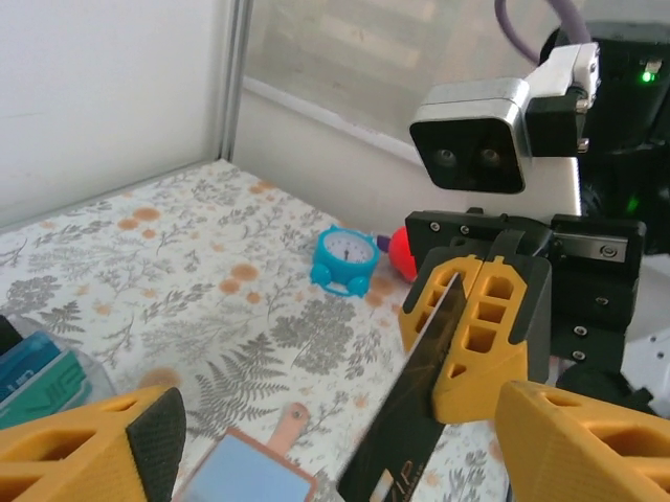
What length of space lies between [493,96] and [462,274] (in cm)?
7.2

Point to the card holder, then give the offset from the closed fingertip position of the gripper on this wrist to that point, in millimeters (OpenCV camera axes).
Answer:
[246, 476], offset (-80, 174, 286)

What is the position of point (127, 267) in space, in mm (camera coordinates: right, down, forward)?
(-281, 22, 566)

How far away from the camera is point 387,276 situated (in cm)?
70.3

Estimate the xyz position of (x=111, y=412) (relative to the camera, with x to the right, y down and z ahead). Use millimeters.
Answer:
(-42, 31, 77)

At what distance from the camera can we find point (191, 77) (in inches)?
31.66

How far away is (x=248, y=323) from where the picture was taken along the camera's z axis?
21.27 inches

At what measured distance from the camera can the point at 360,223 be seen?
0.915m

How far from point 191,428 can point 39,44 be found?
0.537 meters

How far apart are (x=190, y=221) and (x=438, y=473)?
51.8 centimetres

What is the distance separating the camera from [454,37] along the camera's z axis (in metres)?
0.685

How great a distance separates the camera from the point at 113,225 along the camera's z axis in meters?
0.630

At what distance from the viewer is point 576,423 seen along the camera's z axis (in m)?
0.070

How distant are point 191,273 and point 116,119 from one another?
331 millimetres

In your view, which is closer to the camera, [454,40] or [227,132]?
[454,40]

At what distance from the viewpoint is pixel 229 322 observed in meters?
0.534

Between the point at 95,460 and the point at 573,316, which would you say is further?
the point at 573,316

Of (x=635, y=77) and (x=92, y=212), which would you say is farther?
(x=92, y=212)
